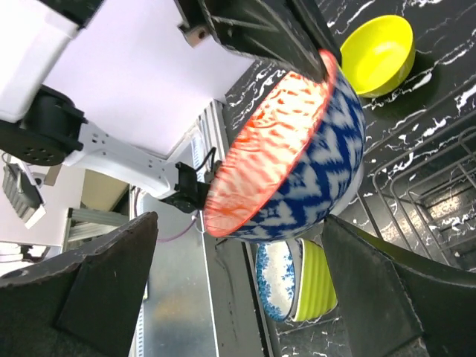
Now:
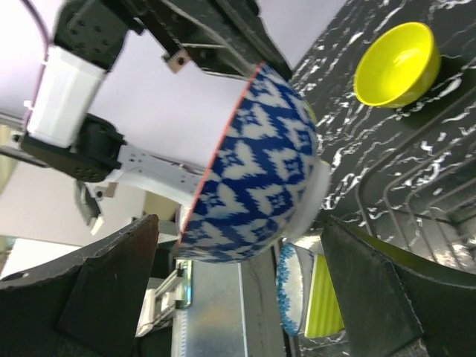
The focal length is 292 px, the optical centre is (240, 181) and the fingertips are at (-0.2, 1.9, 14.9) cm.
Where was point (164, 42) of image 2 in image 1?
[187, 10]
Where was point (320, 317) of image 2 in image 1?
[310, 302]
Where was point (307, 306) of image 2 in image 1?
[298, 292]
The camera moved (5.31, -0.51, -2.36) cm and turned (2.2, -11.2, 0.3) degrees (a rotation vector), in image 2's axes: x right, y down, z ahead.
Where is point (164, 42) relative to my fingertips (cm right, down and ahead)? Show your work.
Same point in image 1: (187, 10)
Lens distortion: small
With the camera's turn undone = (187, 10) rotated by (-2.2, 11.2, -0.3) degrees = (244, 27)
Disparity in x = 244 − 164 = 80 px
Pixels from centre = 244 − 240 = 4 px
Depth = (focal length × move right − pixels from centre × move ahead) / disparity = (292 × 5.31 − 4 × (-2.36)) / 80 = (1550.52 − (-9.44)) / 80 = 1559.96 / 80 = 19.5 cm
Right of the camera = (x − centre x) × depth / focal length = (164 − 240) × 19.5 / 292 = -5.1 cm
Down from the camera = (y − centre y) × depth / focal length = (42 − 181) × 19.5 / 292 = -9.3 cm
From the fingertips = (right, down, depth) − fingertips = (-5.1, -9.3, 19.5) − (-0.2, 1.9, 14.9) = (-4.9, -11.2, 4.6) cm
Is that point where the fingertips would close? no
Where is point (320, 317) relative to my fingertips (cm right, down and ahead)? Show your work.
Same point in image 1: (310, 302)
Lens distortion: small
With the camera's turn undone = (310, 302) rotated by (-2.2, 11.2, -0.3) degrees = (377, 324)
Disparity in x = 377 − 320 = 57 px
Pixels from centre = 377 − 240 = 137 px
Depth = (focal length × move right − pixels from centre × move ahead) / disparity = (292 × 5.31 − 137 × (-2.36)) / 57 = (1550.52 − (-323.32)) / 57 = 1873.84 / 57 = 32.9 cm
Right of the camera = (x − centre x) × depth / focal length = (320 − 240) × 32.9 / 292 = 9.0 cm
Down from the camera = (y − centre y) × depth / focal length = (317 − 181) × 32.9 / 292 = 15.3 cm
From the fingertips = (right, down, depth) − fingertips = (9.0, 15.3, 32.9) − (-0.2, 1.9, 14.9) = (9.2, 13.4, 18.0) cm
Is that point where the fingertips would close? no
